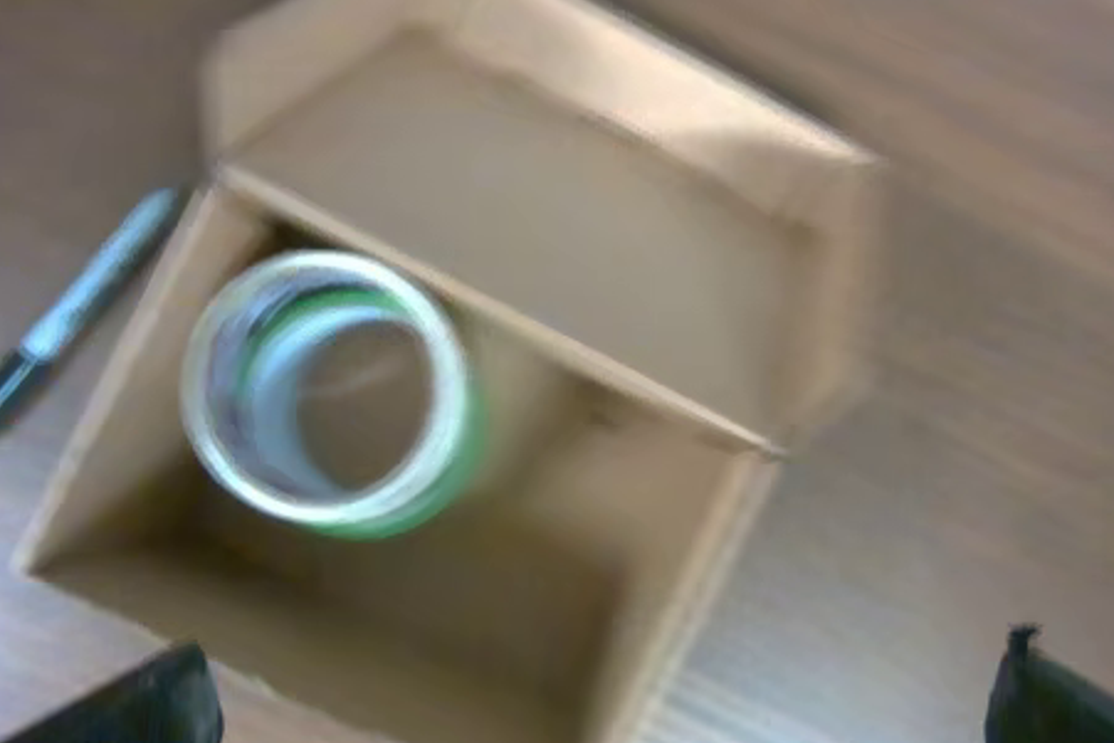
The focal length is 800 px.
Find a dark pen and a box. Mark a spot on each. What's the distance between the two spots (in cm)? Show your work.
Dark pen: pixel (132, 243), depth ≈ 33.7 cm
Box: pixel (460, 132), depth ≈ 29.2 cm
Offset across the image ≈ 15.1 cm
Depth offset = 33.7 − 29.2 = 4.5 cm
Total distance = √(offset across the image² + depth offset²) = √(15.1² + 4.5²) = 15.8 cm
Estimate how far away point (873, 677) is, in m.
0.361
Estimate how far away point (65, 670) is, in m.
0.341
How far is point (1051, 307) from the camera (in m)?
0.365
